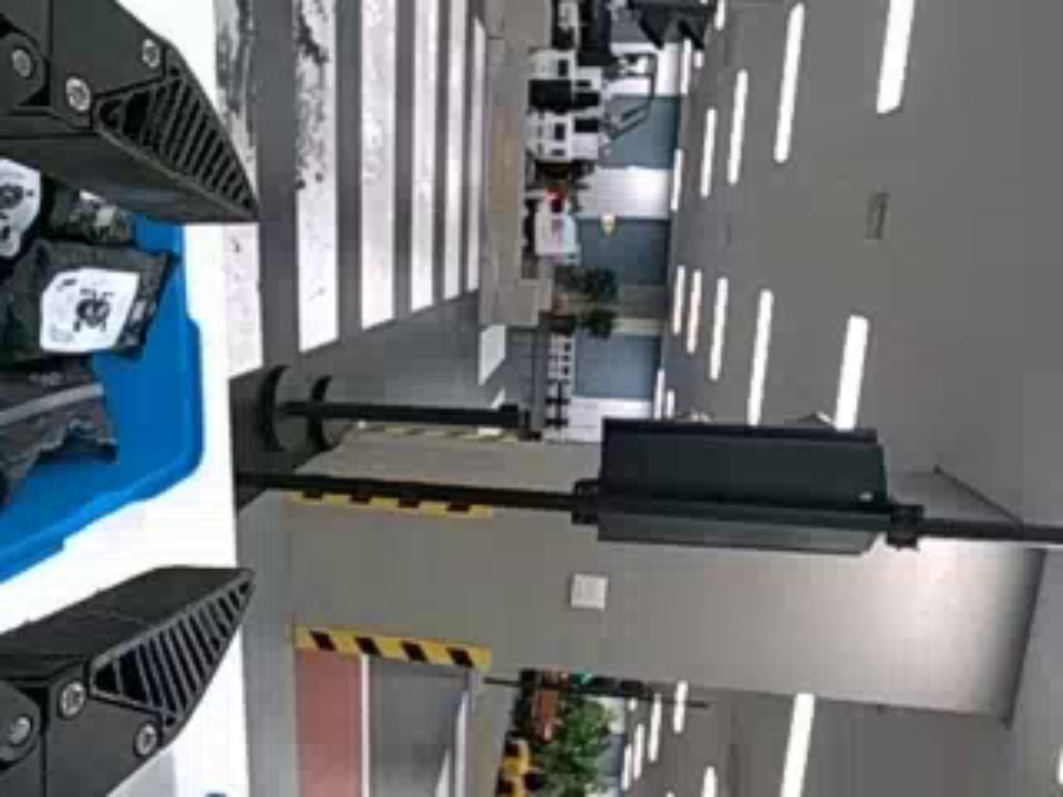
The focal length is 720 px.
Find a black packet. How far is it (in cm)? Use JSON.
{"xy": [78, 300], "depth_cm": 46.5}
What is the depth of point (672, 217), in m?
11.743
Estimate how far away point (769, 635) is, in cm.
261.7
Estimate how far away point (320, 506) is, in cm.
274.2
